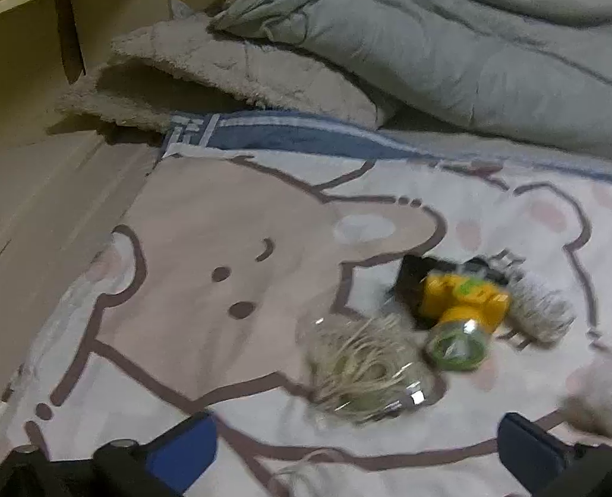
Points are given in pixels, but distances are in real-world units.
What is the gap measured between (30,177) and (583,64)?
92.3cm

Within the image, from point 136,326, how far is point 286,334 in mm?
126

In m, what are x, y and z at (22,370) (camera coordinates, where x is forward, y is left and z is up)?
(0.295, 0.232, -0.086)

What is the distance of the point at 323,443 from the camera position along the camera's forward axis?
278 millimetres

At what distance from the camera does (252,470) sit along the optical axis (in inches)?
10.15

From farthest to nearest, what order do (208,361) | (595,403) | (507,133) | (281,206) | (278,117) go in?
(507,133), (278,117), (281,206), (208,361), (595,403)

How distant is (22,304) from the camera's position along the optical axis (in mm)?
394

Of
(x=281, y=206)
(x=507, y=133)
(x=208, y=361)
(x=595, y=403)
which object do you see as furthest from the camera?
(x=507, y=133)

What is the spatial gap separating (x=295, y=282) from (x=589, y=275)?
12.02 inches

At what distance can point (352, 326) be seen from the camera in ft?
1.162

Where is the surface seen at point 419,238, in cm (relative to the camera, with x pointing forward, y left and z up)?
(45.5, -11.8, 1.1)

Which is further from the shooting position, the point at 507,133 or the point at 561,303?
the point at 507,133

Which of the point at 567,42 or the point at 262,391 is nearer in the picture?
the point at 262,391

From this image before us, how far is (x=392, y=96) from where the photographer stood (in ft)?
2.249

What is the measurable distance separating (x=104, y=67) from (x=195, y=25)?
16.7cm

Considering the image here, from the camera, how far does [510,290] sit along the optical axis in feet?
1.193

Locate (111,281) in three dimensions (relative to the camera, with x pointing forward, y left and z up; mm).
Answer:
(373, 176, -25)

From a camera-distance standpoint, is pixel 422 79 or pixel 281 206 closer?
pixel 281 206

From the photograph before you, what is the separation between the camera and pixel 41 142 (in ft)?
2.149

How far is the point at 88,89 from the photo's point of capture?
0.621 metres

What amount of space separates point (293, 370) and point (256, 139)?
13.70 inches

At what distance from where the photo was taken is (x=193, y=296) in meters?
0.382

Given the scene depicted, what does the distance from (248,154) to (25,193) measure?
31.5 cm
